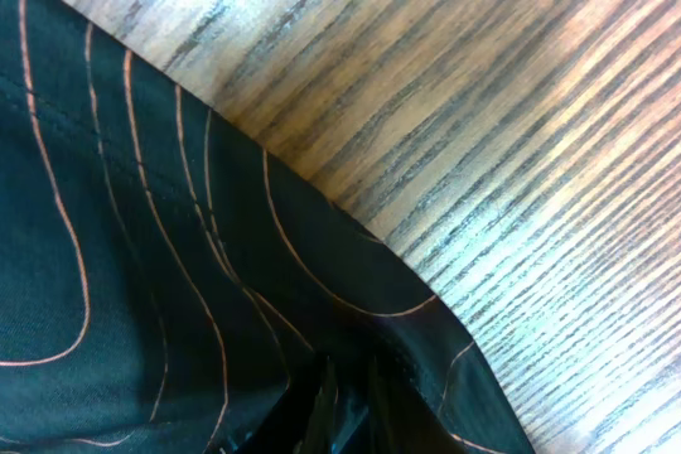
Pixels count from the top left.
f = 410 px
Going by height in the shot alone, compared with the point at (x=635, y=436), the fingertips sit higher.
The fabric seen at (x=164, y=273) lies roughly 0.047 meters from the fingertips.
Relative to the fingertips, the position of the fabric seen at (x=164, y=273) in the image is higher.
